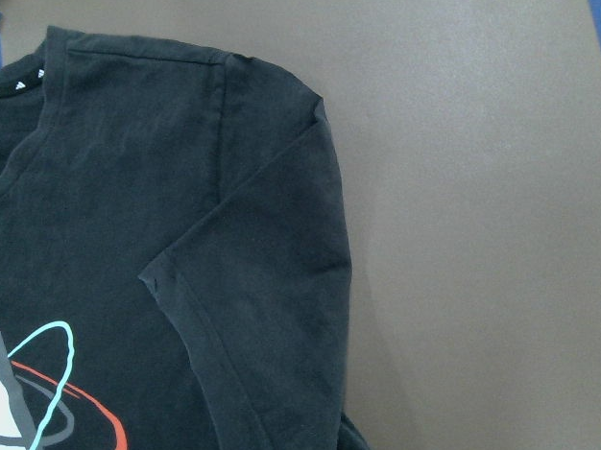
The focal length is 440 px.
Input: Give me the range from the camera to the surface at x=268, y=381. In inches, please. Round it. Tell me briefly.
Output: Somewhere near 9 inches.
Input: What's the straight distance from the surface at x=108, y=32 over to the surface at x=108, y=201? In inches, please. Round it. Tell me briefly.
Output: Approximately 5 inches.
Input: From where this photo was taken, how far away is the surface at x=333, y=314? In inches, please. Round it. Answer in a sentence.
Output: I'd say 9 inches.
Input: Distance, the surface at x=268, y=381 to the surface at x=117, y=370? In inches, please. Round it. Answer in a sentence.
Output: My estimate is 4 inches.
